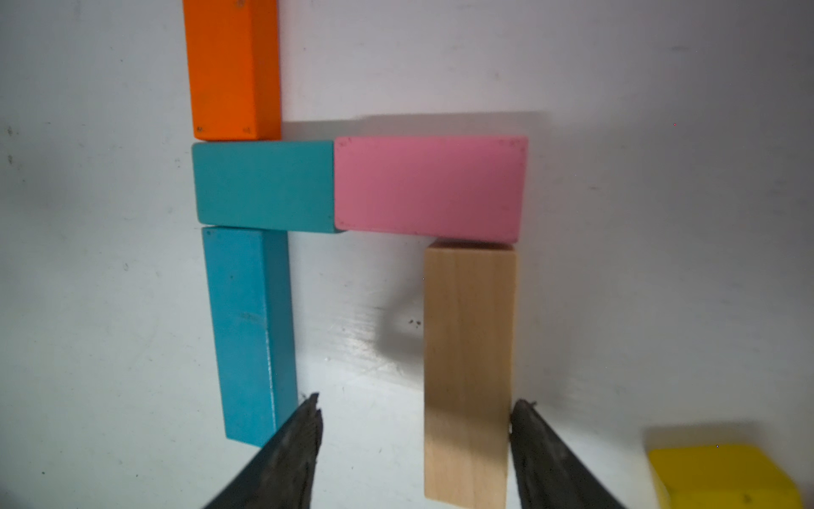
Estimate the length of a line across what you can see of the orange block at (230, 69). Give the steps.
Actual size ~ 3.2 cm
Edges: (188, 71), (279, 68)
Size in pixels = sqrt((279 - 188)**2 + (71 - 68)**2) = 91 px
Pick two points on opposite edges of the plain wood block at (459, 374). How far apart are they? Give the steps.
Actual size ~ 2.8 cm
Edges: (424, 374), (512, 376)
Size in pixels = sqrt((512 - 424)**2 + (376 - 374)**2) = 88 px
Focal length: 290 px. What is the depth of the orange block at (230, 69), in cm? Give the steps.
Depth = focal length * actual size / size in pixels = 290 * 3.2 / 91 = 10.2 cm
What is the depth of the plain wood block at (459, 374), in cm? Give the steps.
Depth = focal length * actual size / size in pixels = 290 * 2.8 / 88 = 9.2 cm
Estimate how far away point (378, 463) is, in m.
0.130
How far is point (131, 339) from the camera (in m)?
0.151
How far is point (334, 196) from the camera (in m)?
0.096
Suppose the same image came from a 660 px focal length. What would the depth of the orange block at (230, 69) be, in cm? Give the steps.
Depth = focal length * actual size / size in pixels = 660 * 3.2 / 91 = 23.2 cm
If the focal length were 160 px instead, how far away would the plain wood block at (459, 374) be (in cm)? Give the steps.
Depth = focal length * actual size / size in pixels = 160 * 2.8 / 88 = 5.1 cm
